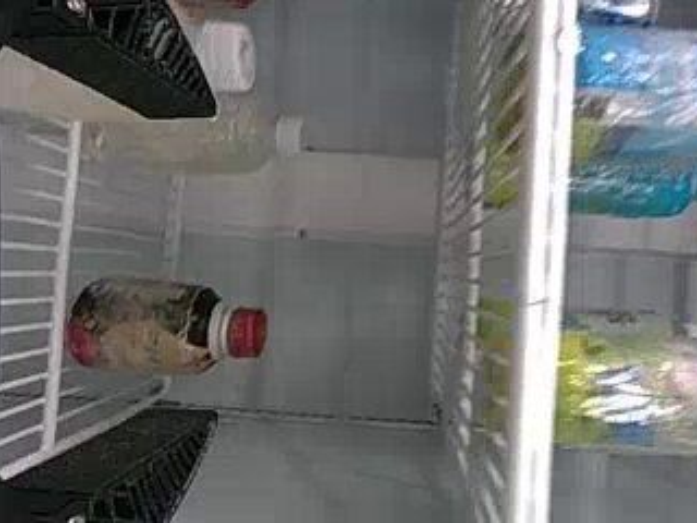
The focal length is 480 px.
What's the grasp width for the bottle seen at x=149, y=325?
Approximately 2.6 inches.

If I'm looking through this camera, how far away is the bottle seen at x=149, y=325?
Approximately 12.7 inches.

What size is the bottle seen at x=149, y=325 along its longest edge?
Approximately 5.2 inches.

